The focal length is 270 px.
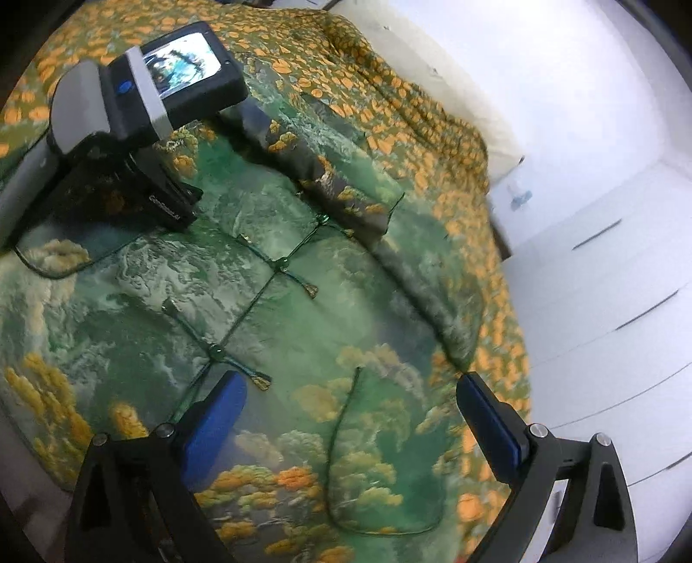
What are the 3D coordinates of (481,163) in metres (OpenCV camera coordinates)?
(0.710, -0.728, 1.180)

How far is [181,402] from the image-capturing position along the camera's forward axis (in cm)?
11.6

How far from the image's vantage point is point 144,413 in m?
0.09

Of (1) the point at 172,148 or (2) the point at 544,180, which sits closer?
(1) the point at 172,148

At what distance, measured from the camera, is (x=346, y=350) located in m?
0.22

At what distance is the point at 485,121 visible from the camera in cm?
122.8

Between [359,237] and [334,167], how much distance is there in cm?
8.9

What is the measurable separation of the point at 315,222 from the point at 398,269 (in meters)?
0.11

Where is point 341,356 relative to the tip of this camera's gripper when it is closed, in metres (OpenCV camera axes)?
(-0.008, 0.011, 0.086)

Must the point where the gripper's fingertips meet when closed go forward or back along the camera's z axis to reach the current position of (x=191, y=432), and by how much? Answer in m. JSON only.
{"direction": "back", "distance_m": 0.066}

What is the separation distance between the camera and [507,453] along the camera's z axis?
0.06 m

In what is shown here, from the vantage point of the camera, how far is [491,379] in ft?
1.45

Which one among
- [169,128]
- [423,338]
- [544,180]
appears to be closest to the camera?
[169,128]

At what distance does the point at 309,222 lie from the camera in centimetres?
26.4

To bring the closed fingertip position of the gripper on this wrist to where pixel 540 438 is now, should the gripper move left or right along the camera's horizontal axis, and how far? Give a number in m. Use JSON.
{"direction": "right", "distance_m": 0.059}

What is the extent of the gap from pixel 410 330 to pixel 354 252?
0.11 m

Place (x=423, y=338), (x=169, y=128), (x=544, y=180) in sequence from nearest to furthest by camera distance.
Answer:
(x=169, y=128), (x=423, y=338), (x=544, y=180)

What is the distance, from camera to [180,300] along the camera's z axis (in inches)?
5.65

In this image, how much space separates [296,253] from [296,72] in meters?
0.56

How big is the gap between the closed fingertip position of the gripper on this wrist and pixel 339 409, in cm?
8.1

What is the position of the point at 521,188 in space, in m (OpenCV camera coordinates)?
(1.168, -0.744, 1.431)

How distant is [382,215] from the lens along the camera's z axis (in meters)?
0.29

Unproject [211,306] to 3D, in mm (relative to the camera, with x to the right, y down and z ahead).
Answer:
(-92, 6, 159)

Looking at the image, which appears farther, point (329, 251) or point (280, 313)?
point (329, 251)

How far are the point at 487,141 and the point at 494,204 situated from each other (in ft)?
1.50

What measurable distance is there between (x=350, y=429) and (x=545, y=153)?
196.3cm

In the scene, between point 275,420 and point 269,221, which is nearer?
point 275,420
